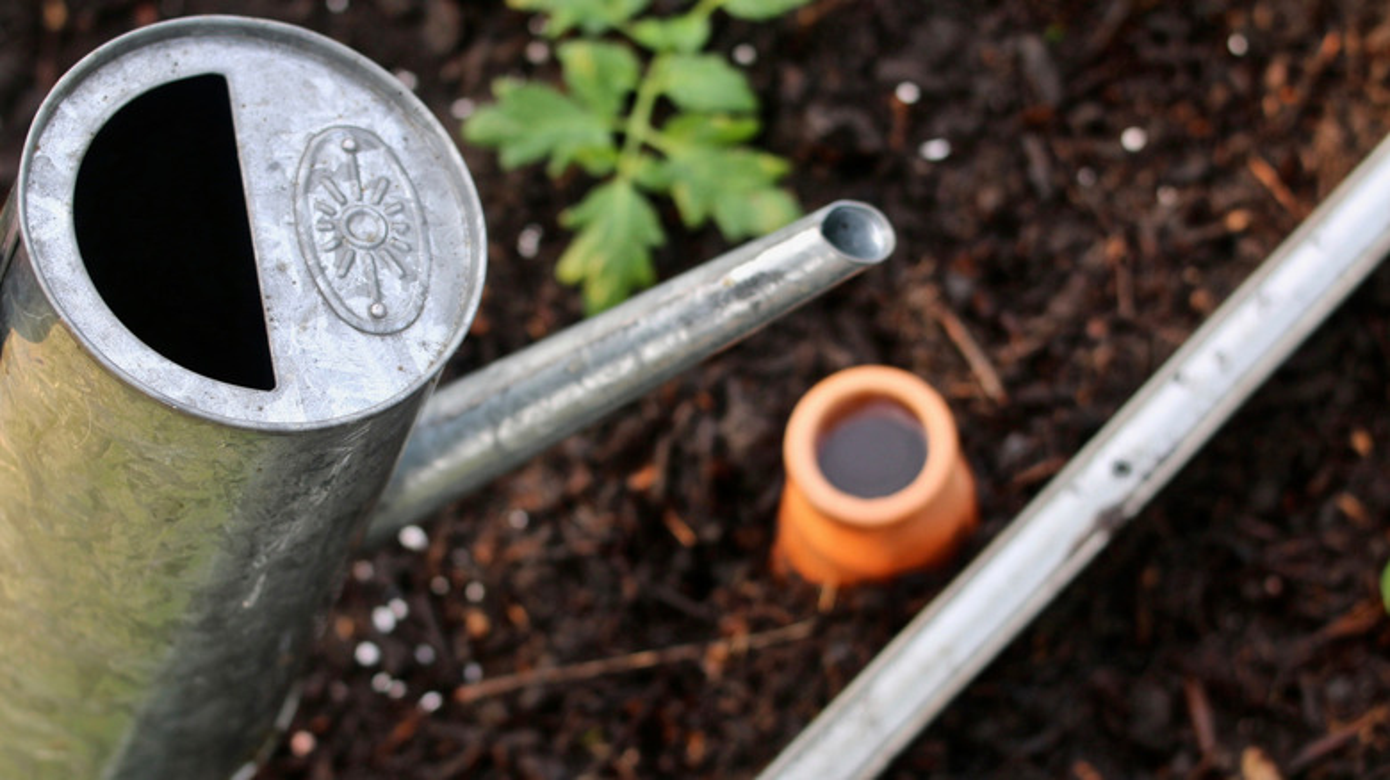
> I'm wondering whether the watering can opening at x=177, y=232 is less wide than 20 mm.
no
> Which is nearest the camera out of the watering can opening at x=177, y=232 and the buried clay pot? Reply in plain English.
The watering can opening is nearer the lens.
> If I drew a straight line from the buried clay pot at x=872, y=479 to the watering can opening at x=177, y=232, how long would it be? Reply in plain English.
The distance is about 321 mm.
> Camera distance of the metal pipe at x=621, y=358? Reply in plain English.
677 mm, roughly.
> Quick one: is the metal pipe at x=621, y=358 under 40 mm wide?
yes
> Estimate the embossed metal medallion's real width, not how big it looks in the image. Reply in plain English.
36 mm
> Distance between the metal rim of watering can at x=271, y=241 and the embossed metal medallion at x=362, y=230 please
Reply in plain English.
About 25 mm apart.
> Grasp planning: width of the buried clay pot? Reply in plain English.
Approximately 80 mm.
